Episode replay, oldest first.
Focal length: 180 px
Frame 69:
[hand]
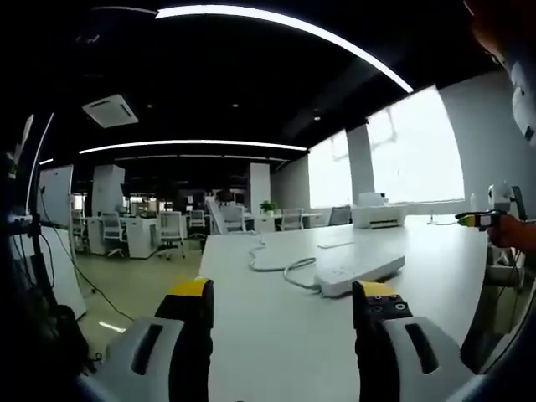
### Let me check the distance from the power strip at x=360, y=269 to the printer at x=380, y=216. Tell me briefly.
Straight line: 1.02m.

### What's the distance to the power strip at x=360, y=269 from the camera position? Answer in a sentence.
I'd say 0.30m.

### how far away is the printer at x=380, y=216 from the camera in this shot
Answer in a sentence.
Its depth is about 1.14m.

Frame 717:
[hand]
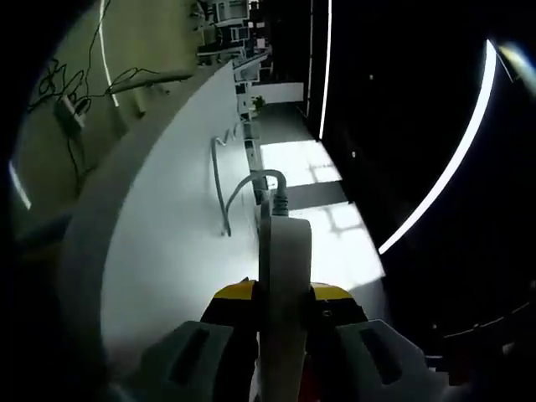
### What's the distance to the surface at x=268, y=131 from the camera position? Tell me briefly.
Somewhere near 5.27m.

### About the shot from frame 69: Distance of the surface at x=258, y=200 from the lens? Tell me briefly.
Approximately 6.08m.

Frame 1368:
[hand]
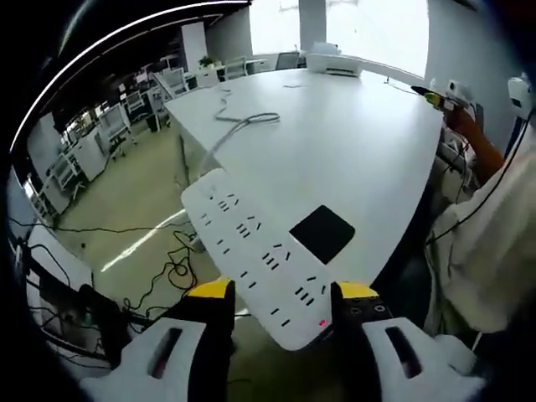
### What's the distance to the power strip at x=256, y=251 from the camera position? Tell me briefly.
0.15m.

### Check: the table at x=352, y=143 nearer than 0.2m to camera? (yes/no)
No.

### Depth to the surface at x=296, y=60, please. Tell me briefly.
Around 2.29m.

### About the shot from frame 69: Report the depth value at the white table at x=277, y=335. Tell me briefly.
Somewhere near 0.17m.

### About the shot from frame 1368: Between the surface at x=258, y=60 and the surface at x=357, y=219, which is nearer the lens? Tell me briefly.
the surface at x=357, y=219

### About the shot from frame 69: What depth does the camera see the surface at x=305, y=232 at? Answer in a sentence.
The camera is 1.19m from the surface at x=305, y=232.

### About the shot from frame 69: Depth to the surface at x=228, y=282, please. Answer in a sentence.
The depth is 0.35m.

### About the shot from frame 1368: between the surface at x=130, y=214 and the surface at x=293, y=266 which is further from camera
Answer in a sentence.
I'd go with the surface at x=130, y=214.

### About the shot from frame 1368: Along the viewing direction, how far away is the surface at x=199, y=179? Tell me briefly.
Roughly 0.22m.

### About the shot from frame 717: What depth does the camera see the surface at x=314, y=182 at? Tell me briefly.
Somewhere near 4.01m.

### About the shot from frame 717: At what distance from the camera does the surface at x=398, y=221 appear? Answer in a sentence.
It's 2.38m away.

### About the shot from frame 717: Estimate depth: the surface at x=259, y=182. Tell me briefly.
About 3.11m from the camera.

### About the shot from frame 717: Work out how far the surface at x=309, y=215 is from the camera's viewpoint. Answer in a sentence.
It's 3.44m away.

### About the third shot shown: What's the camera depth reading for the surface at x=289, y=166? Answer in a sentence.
It's roughly 0.25m from the lens.

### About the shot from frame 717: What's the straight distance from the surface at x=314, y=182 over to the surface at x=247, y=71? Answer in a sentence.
I get 2.76m.

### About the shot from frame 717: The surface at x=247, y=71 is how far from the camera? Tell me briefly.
Maybe 2.23m.

